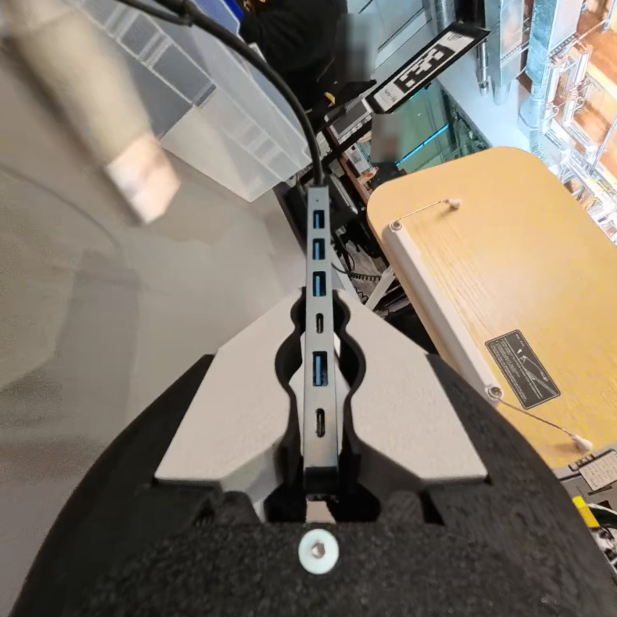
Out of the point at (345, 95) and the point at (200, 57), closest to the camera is the point at (200, 57).
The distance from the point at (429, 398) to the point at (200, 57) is 11.6 inches.
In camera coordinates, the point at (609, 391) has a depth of 11.2 inches.
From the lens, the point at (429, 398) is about 3.1 inches away.
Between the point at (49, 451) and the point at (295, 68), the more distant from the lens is the point at (295, 68).
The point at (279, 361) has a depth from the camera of 3.7 inches.
